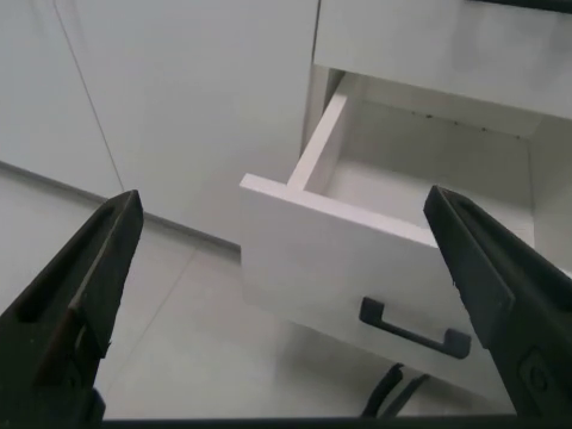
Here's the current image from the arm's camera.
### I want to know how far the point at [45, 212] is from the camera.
85.9 centimetres.

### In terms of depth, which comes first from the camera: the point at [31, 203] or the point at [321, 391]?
The point at [321, 391].

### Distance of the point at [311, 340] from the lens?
72.8 centimetres.

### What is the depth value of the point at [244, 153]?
58.3 centimetres.

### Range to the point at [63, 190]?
90.2 centimetres.

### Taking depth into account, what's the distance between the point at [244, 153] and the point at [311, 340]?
37.4 centimetres.

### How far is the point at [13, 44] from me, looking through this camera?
56.5 centimetres.

